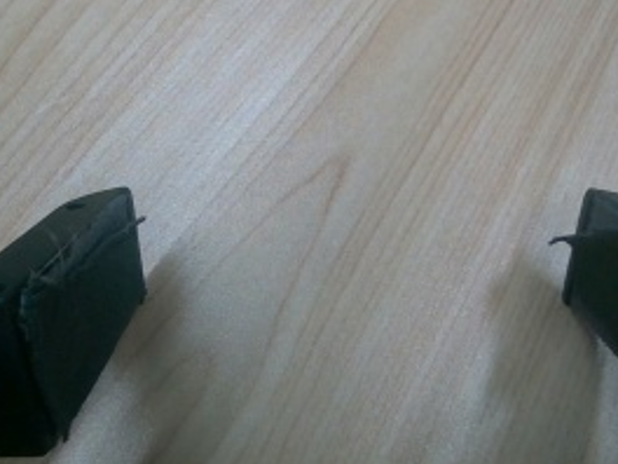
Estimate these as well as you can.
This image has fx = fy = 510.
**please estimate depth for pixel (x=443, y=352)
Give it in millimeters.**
About 95 millimeters.

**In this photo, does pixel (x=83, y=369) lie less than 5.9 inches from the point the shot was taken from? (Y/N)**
Y.

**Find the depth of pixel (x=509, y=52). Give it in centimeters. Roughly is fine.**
About 12 centimeters.

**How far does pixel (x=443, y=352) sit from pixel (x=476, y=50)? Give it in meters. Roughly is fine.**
About 0.07 meters.

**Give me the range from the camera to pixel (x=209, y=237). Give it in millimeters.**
About 105 millimeters.

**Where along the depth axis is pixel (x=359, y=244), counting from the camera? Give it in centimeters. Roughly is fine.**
About 10 centimeters.

